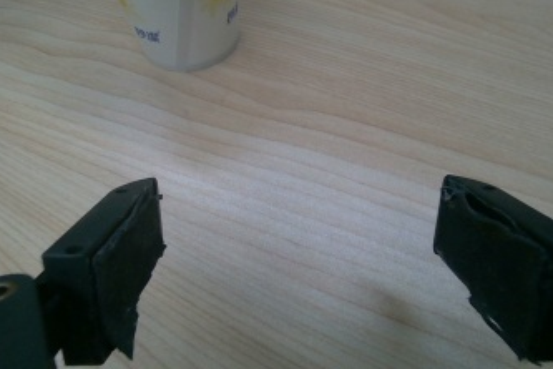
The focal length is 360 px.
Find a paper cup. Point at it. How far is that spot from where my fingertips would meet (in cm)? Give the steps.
Where the fingertips would meet: at (295, 190), depth ≈ 11.2 cm
Paper cup: at (178, 2), depth ≈ 15.7 cm
Ahead = object depth - fingertip depth = 15.7 - 11.2 = 4.5 cm
Right of the fingertips ≈ -4.7 cm
Down from the fingertips ≈ -7.9 cm
Total distance = sqrt(ahead^2 + right^2 + down^2) = sqrt(4.5^2 + (-4.7)^2 + (-7.9)^2) = 10.2 cm
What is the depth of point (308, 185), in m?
0.145
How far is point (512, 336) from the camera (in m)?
0.069
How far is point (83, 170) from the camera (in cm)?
15.3
